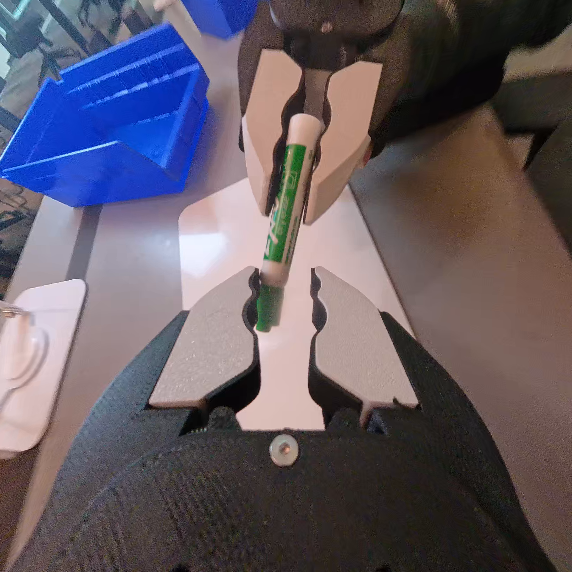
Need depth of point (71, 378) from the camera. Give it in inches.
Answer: 12.4
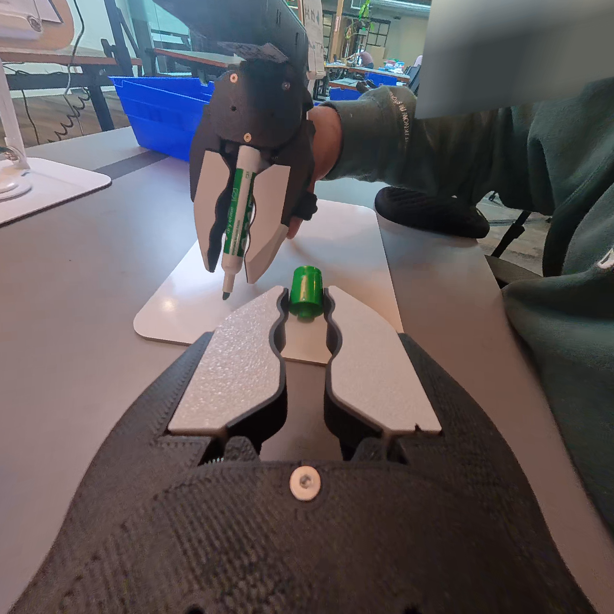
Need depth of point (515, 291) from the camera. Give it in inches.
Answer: 11.0
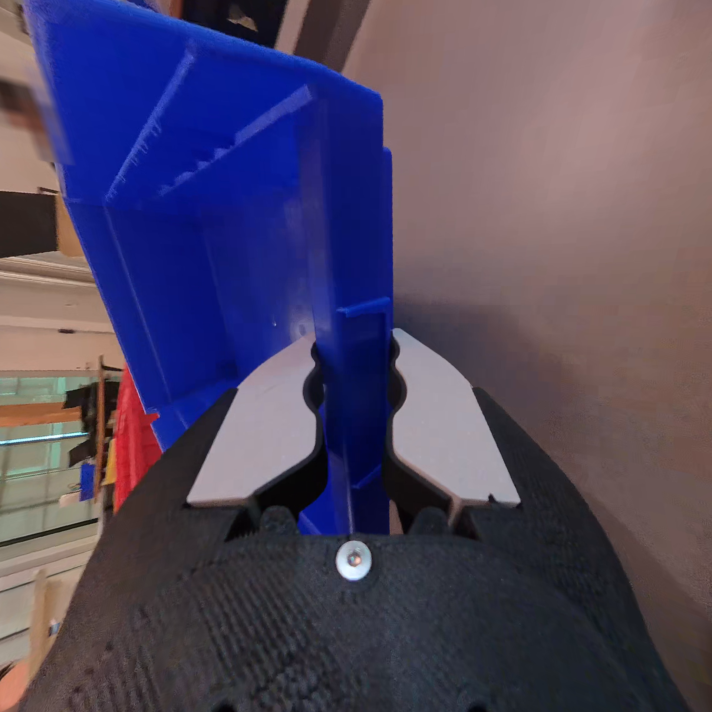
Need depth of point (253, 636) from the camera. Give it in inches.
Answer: 1.6
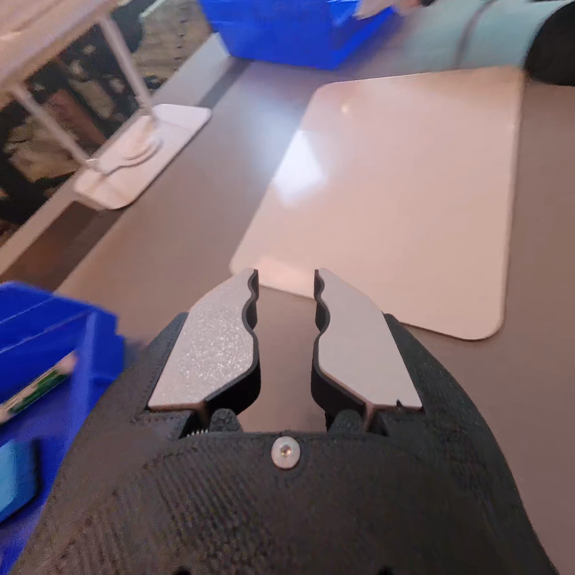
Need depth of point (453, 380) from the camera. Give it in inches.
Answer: 2.8
